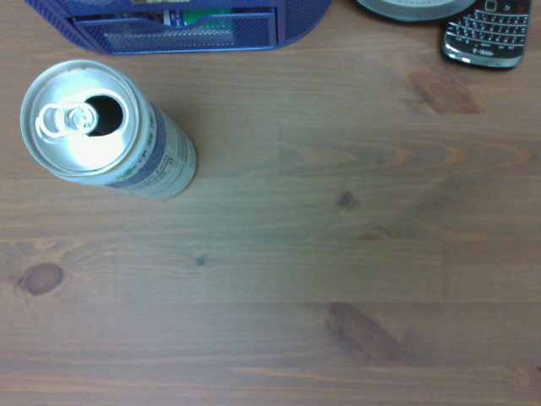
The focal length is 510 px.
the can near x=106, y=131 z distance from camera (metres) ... 0.23
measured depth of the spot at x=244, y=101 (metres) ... 0.37
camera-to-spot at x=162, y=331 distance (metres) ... 0.36
